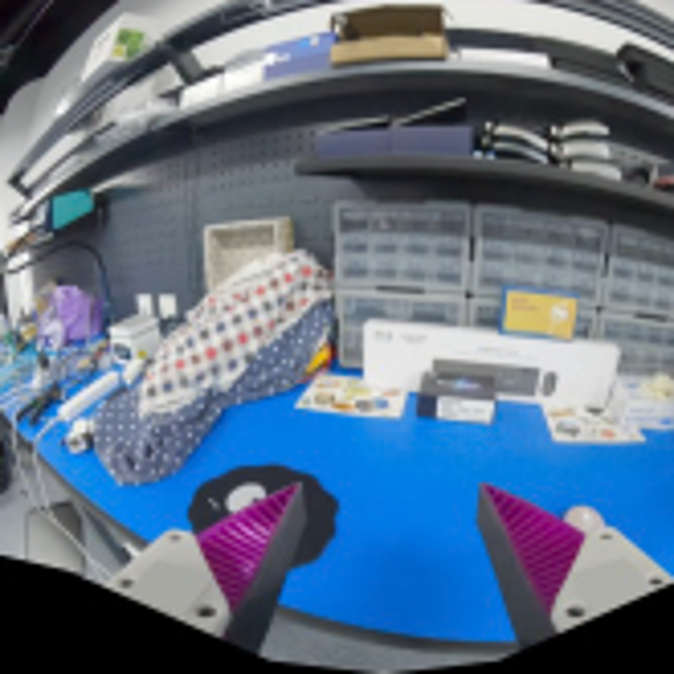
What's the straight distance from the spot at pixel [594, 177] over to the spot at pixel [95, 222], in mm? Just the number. 1785
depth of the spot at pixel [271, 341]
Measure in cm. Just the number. 73.9
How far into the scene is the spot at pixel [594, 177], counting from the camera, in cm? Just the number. 40.9
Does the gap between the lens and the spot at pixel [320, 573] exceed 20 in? no
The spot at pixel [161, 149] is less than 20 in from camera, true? no
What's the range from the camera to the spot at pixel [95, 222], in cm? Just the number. 129.3
